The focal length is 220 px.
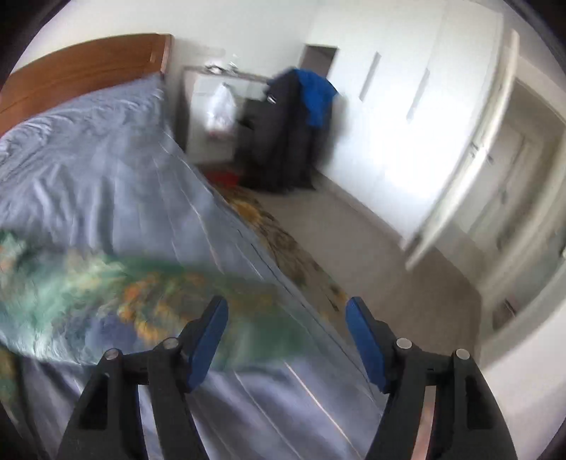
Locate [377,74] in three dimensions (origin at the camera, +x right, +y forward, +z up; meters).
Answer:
(0.830, 1.392, 1.521)

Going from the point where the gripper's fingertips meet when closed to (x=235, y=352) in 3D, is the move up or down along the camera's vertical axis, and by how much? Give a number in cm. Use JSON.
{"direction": "down", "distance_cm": 7.6}

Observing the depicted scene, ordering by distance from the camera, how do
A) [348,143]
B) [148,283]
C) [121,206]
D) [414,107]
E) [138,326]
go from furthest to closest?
[348,143]
[414,107]
[121,206]
[148,283]
[138,326]

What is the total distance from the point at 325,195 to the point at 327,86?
3.513 ft

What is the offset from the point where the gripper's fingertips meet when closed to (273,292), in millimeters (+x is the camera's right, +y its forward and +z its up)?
(-16, 143, -26)

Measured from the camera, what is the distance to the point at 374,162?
1.787 metres

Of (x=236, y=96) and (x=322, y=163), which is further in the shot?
(x=322, y=163)

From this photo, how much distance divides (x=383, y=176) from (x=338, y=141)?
0.584 m

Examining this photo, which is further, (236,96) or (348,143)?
(348,143)

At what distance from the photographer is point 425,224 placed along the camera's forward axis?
1.633m

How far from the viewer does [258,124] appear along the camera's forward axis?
150.2 cm

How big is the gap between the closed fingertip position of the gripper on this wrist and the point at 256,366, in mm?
120

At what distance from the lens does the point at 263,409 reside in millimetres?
172

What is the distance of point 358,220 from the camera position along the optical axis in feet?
6.413

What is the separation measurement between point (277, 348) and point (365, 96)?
2124mm

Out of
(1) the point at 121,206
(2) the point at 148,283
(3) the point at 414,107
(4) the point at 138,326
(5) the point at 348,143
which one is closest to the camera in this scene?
(4) the point at 138,326

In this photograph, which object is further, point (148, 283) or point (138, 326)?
point (148, 283)

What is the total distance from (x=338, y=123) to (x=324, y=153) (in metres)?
0.355

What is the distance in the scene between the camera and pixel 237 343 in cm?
20.6

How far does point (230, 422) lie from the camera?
153mm

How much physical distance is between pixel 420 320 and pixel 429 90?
5.947 ft

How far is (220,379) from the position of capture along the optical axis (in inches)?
7.44

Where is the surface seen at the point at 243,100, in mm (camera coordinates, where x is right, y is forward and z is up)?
(-341, 1461, 1147)

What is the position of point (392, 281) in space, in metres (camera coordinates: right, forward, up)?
(0.794, 1.467, -0.287)

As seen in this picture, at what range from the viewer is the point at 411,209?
1.685 meters

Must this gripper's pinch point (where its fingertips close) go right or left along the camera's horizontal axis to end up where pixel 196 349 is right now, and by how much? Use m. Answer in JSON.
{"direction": "left", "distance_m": 0.034}

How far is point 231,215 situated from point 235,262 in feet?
0.390
